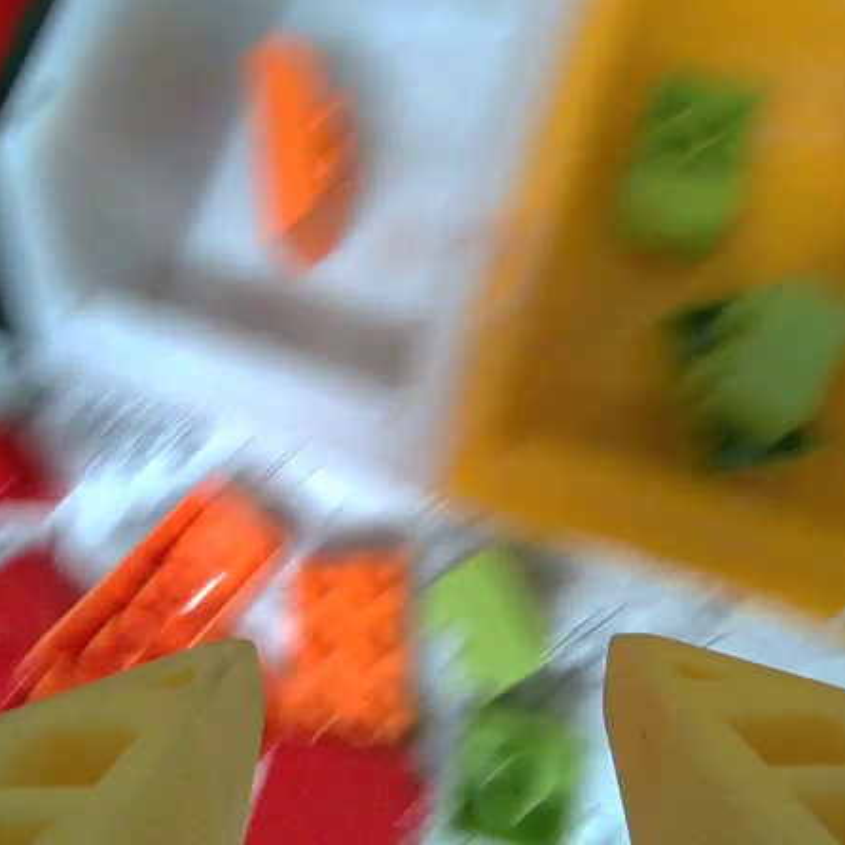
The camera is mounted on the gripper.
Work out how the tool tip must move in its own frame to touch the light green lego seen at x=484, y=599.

Right by 0.6 in, down by 2.2 in and forward by 3.0 in

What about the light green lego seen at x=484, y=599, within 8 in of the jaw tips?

Yes

